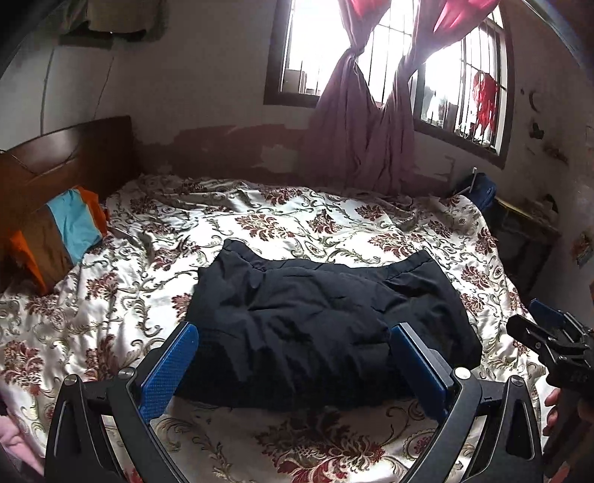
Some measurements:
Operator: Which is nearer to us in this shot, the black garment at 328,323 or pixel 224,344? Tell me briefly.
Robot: Should be pixel 224,344.
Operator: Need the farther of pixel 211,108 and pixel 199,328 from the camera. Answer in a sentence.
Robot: Pixel 211,108 is more distant.
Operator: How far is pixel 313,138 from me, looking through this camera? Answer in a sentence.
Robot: I'd estimate 1162 mm.
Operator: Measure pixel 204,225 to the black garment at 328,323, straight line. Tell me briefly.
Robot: Roughly 512 mm.
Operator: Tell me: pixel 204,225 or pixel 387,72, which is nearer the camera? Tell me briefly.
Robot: Looks like pixel 204,225.
